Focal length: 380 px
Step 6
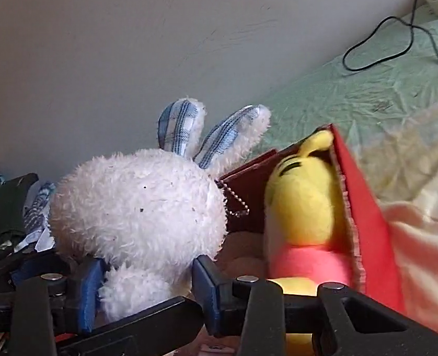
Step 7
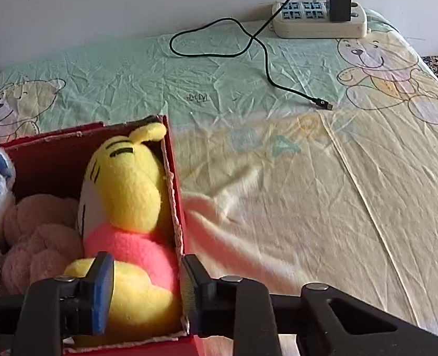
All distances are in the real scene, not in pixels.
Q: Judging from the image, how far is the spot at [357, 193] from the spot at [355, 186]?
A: Just about 1.1 centimetres.
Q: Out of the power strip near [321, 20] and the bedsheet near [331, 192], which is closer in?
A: The closer one is the bedsheet.
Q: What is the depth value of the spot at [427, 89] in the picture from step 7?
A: Roughly 52.7 centimetres.
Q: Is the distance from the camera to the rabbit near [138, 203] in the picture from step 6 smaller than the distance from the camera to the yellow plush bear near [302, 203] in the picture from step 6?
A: yes
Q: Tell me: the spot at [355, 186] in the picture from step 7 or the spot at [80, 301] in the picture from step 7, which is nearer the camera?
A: The spot at [80, 301] in the picture from step 7 is the nearer one.
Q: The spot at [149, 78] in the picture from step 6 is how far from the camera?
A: Close to 77.2 centimetres.
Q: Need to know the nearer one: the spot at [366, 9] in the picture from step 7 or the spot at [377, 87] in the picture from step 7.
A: It looks like the spot at [377, 87] in the picture from step 7 is nearer.
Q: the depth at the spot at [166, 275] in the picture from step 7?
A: 21.7 centimetres or so.
